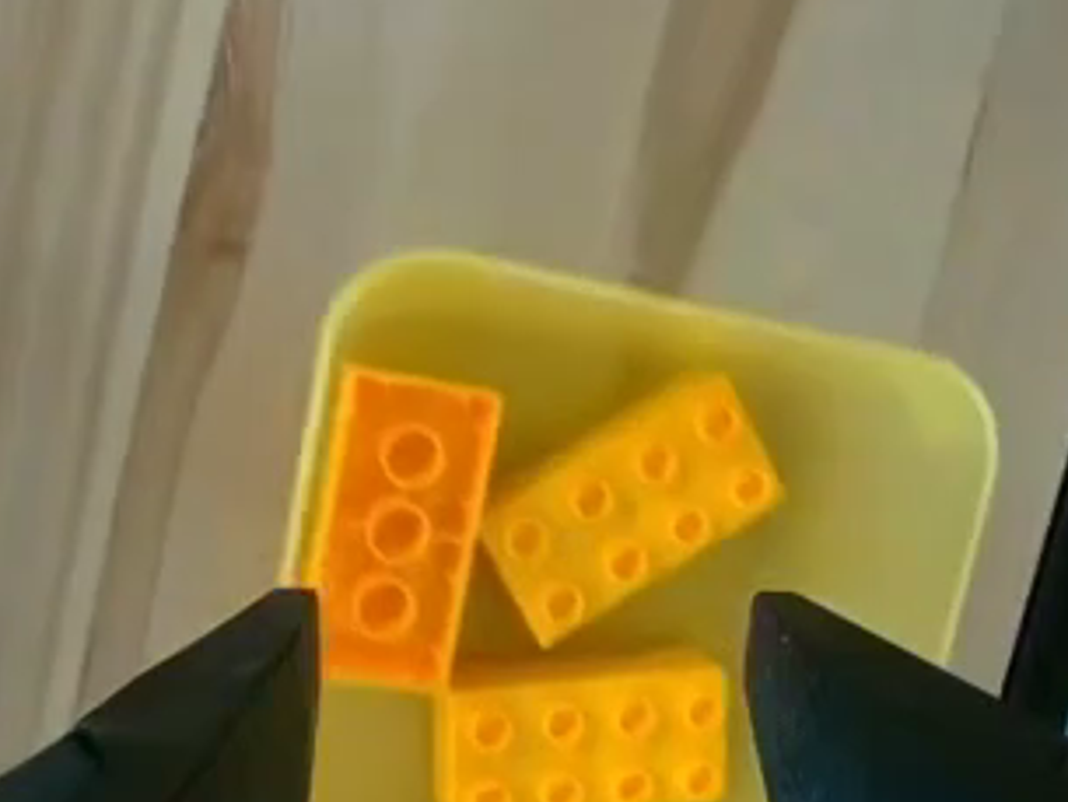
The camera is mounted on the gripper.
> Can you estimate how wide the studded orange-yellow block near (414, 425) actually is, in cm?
3.0 cm.
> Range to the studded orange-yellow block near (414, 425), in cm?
22.9 cm.
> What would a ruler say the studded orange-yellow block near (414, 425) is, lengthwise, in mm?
63 mm.
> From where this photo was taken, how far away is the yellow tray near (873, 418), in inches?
9.5 in.
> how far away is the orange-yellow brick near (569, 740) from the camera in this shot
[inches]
9.7 in.
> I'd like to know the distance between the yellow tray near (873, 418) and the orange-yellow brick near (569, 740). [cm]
9.5 cm.
